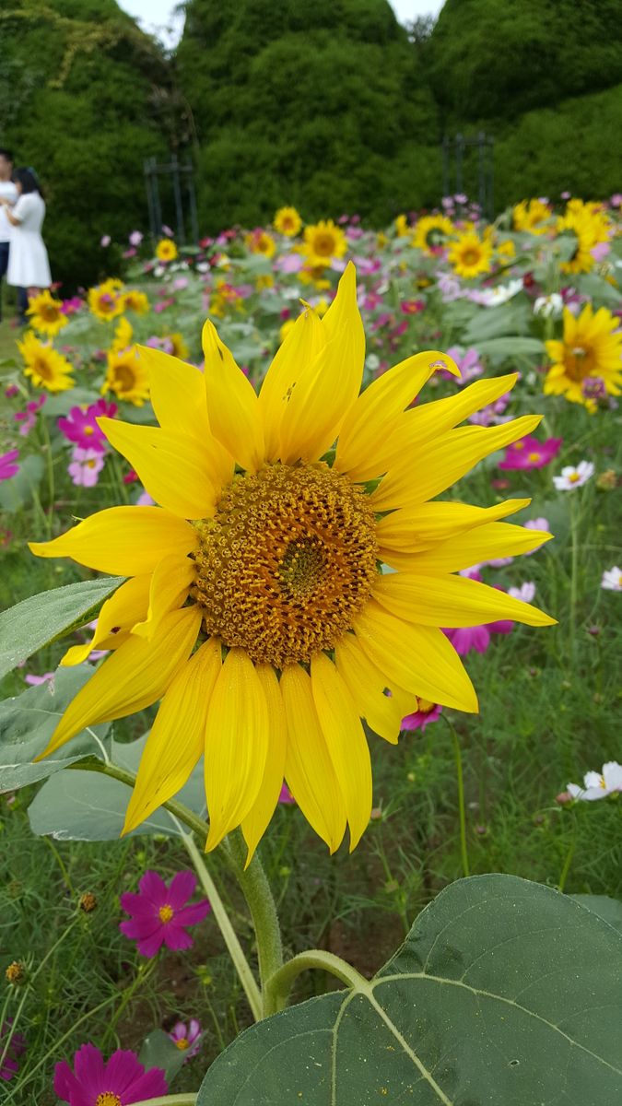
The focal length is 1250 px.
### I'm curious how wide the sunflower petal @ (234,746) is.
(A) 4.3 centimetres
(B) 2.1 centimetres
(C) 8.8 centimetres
B

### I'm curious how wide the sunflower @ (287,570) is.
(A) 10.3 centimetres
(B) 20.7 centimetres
B

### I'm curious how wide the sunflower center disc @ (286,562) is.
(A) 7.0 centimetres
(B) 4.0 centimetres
A

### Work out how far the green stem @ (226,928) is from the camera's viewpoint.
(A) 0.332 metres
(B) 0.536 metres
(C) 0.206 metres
B

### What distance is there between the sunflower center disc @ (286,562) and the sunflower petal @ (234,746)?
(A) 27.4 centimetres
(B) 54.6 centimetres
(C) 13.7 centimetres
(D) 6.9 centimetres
D

